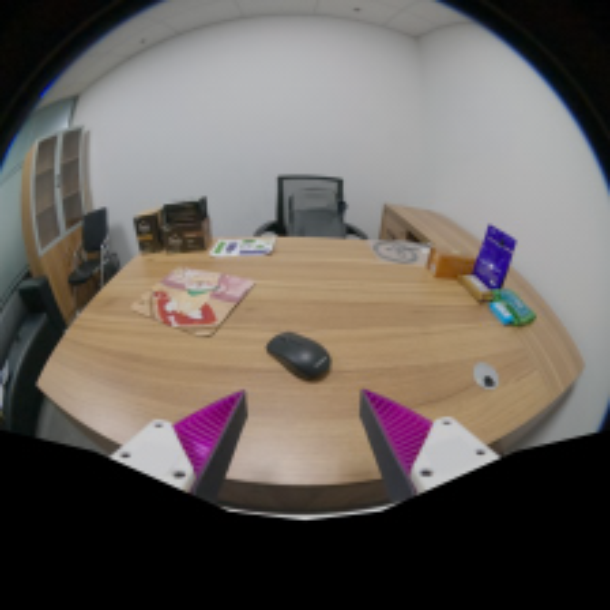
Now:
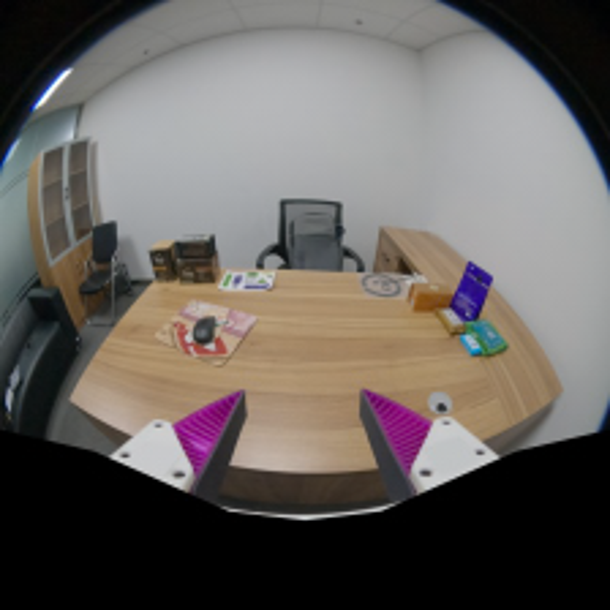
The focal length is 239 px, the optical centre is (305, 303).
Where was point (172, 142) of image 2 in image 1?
[166, 125]
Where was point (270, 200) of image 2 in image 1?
[267, 179]
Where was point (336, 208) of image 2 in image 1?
[337, 183]
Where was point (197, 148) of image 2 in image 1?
[191, 129]
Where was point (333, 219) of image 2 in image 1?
[335, 194]
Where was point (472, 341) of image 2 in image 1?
[503, 309]
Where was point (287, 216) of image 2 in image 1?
[285, 192]
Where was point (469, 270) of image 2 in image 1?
[491, 235]
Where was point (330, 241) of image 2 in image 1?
[332, 216]
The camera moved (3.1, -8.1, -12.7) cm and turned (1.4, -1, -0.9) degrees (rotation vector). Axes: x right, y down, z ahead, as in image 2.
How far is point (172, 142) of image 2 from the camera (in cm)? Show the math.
Same point in image 1: (166, 125)
Lens distortion: too large to triangulate
Estimated depth: about 146.3 cm
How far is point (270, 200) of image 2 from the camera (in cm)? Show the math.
Same point in image 1: (267, 179)
Lens distortion: too large to triangulate
Estimated depth: about 182.2 cm
